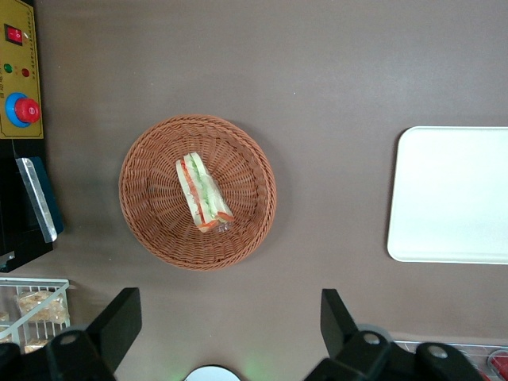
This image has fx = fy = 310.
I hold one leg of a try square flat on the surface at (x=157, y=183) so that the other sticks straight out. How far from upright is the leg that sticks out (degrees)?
2
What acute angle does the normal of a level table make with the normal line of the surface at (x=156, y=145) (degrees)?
56
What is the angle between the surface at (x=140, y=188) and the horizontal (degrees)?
58
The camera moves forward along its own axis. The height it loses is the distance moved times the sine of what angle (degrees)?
77
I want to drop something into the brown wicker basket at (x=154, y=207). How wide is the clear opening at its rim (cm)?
27.3
